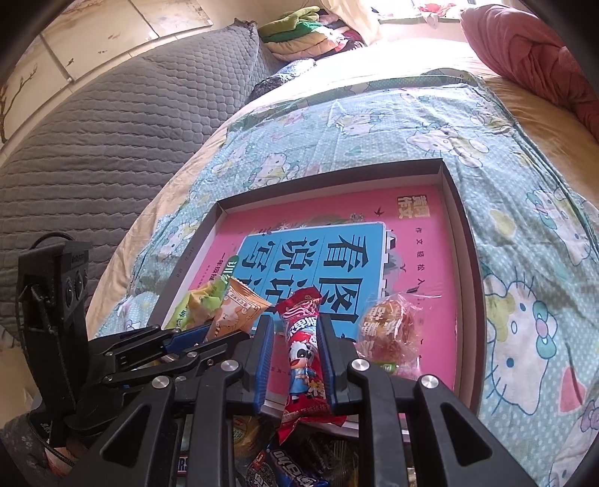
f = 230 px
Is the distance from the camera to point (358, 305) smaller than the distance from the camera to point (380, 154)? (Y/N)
Y
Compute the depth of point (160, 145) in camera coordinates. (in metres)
about 0.629 m
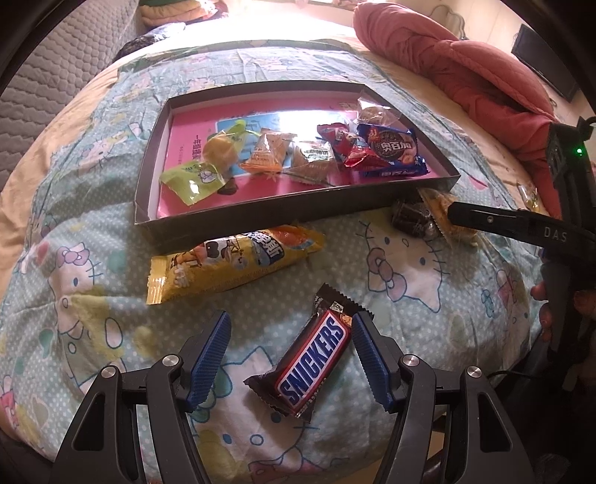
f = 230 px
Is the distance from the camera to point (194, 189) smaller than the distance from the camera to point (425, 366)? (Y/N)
N
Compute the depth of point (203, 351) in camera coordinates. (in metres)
about 0.082 m
